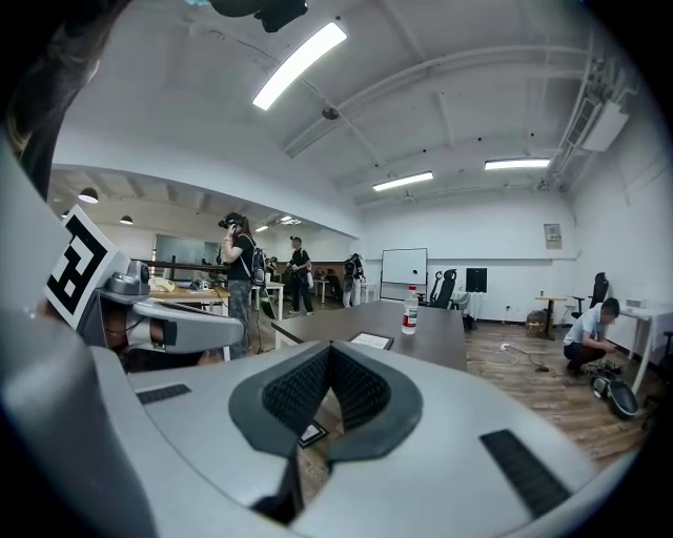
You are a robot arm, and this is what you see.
Pixel (341, 249) has a depth from the camera of 5.2 m.
Pixel (435, 157) lies at a distance from pixel (189, 292) of about 4.4 m.
The camera sees pixel (211, 210) at a depth of 4.4 m.
Pixel (471, 344) and pixel (341, 249) are 4.2 m apart.
When pixel (471, 344) and pixel (189, 292) are compared by distance to the camera, the closer is pixel (189, 292).
Of the pair pixel (357, 147) and pixel (357, 242), the one farther out is pixel (357, 242).
Pixel (435, 157) lies at roughly 2.6 m from the camera.
